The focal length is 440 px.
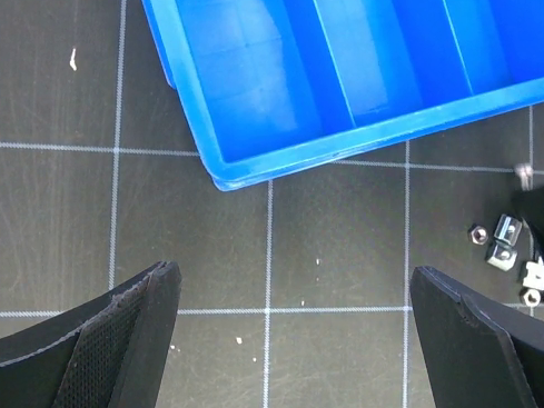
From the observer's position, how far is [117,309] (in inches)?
4.01

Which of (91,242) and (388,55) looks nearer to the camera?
(91,242)

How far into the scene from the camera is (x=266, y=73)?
12.45 inches

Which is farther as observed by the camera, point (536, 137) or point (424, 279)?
point (536, 137)

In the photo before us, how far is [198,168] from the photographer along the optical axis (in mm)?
308

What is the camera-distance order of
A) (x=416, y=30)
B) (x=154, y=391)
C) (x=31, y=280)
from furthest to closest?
1. (x=416, y=30)
2. (x=31, y=280)
3. (x=154, y=391)

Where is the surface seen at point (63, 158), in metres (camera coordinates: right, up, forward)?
(-0.136, 0.030, 0.297)

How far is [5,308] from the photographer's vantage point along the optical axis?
28.5 centimetres

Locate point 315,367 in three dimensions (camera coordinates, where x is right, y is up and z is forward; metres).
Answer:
(0.031, -0.117, 0.306)

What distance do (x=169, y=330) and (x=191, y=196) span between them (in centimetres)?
17.4

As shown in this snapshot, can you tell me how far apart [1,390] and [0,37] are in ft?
1.000

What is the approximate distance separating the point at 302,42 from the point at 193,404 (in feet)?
0.853

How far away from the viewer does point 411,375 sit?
31.4 cm

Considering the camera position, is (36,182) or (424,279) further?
(36,182)

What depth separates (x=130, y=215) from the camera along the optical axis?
29.9cm

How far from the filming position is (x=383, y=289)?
317 millimetres

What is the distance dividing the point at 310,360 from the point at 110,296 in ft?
0.732

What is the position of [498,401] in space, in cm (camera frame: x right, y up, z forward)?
(4.5, -3.9, 8.1)

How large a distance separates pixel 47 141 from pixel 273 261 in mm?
169

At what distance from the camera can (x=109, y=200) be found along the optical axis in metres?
0.299

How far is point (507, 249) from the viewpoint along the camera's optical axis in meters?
0.328

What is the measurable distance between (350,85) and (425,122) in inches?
3.84

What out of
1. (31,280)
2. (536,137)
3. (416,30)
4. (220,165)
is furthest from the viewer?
(536,137)
